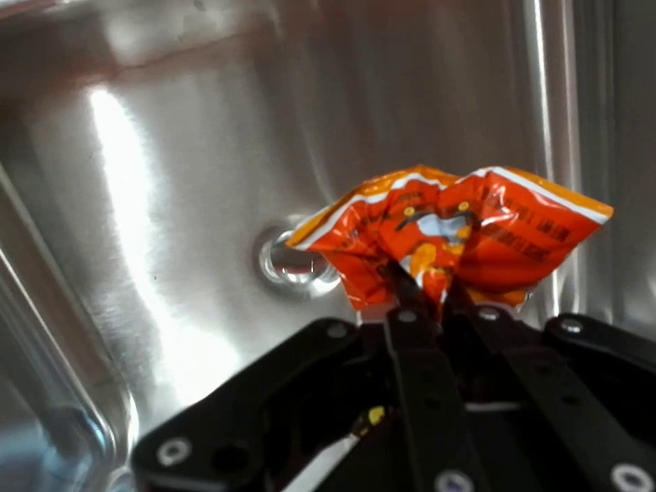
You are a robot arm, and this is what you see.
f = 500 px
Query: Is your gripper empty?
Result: No, it isn't.
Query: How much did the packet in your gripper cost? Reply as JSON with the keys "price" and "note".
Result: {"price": null, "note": "The photo can't show what the packet cost."}
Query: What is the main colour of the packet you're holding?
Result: The packet is mainly orange-red.
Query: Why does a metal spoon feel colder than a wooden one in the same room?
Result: Metal conducts heat away from your hand faster than wood does.
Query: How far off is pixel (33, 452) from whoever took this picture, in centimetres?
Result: 34.8cm
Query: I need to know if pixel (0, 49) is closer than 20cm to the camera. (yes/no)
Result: No
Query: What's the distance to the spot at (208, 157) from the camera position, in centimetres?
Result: 32.4cm
